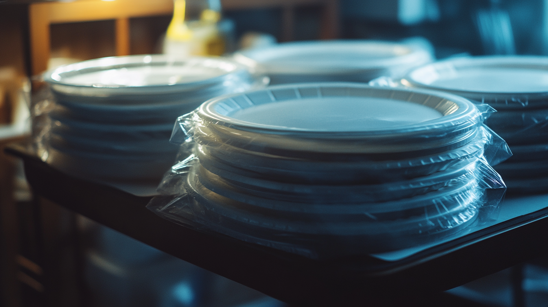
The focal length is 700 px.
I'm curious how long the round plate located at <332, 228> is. 21.4 cm
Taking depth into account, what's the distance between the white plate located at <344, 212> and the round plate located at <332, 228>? 1.6 cm
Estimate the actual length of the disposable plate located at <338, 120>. 24.1 cm
